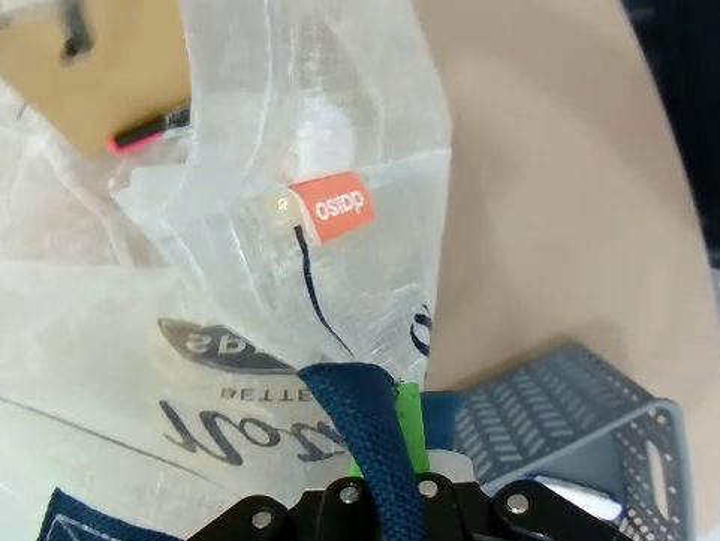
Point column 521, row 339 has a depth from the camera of 40.2cm.
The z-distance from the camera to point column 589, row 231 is 38.4cm.
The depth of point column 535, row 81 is 35.6cm.
